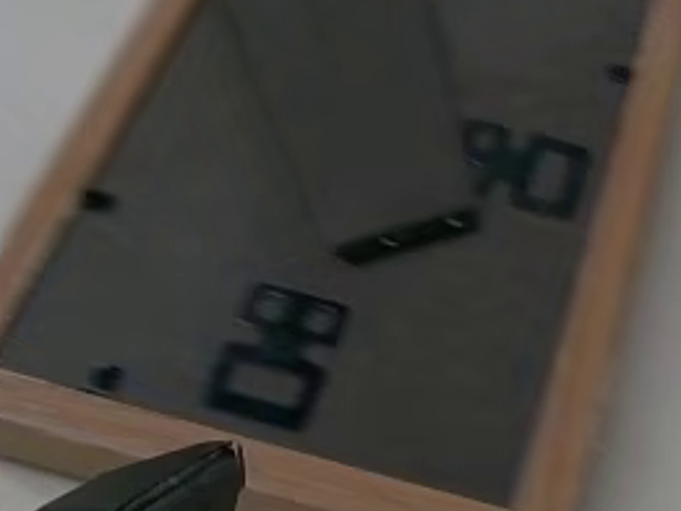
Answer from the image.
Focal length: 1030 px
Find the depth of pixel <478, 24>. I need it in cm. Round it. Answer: approximately 23 cm
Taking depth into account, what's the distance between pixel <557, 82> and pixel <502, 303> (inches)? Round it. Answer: approximately 2 in
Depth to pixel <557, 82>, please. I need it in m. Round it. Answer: approximately 0.22 m
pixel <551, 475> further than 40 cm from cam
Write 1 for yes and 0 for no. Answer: 0
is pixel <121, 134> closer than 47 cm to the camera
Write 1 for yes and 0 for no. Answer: 1
